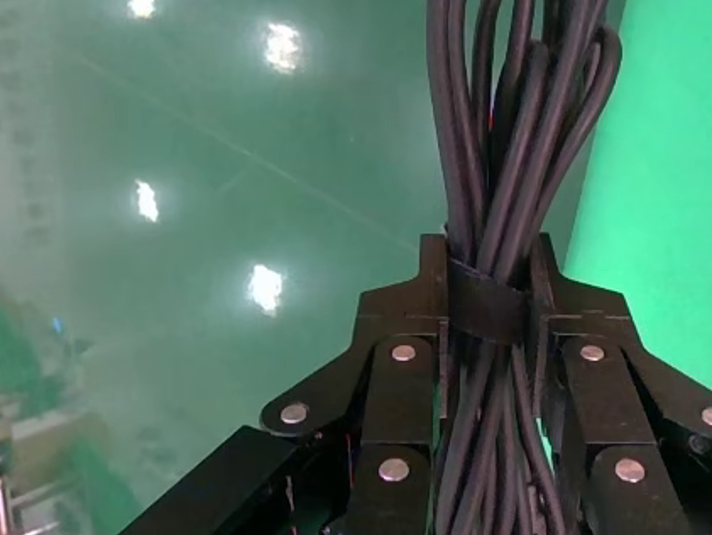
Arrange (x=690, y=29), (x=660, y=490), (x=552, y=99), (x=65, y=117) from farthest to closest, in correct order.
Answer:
(x=65, y=117), (x=690, y=29), (x=552, y=99), (x=660, y=490)

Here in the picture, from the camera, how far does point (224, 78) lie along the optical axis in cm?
62.1

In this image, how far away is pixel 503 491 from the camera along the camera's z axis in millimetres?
157

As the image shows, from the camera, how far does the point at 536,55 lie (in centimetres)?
13.8

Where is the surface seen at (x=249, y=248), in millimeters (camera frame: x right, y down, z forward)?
(-92, -18, 668)

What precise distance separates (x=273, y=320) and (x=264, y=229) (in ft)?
0.281

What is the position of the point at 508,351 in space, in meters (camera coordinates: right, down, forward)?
(0.032, 0.018, 0.152)

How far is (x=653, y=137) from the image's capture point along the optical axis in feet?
1.181

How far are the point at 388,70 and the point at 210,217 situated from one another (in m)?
0.280

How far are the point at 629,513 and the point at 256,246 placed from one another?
1.929ft

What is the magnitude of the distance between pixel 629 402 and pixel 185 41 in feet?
2.007

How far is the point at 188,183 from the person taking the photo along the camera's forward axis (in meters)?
0.711

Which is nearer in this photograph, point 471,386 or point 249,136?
point 471,386

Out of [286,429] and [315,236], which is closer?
[286,429]

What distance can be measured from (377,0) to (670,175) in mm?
221

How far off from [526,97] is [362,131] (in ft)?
1.255

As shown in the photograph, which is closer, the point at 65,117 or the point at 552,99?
the point at 552,99

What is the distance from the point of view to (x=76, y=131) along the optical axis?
86.2 cm

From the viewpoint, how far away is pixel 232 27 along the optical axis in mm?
591

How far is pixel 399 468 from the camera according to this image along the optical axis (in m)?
0.096

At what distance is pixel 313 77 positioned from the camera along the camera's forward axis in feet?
1.763

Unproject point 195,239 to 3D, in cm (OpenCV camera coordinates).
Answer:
(-15.2, -2.8, 73.5)

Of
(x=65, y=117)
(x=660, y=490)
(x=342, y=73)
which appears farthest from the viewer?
(x=65, y=117)
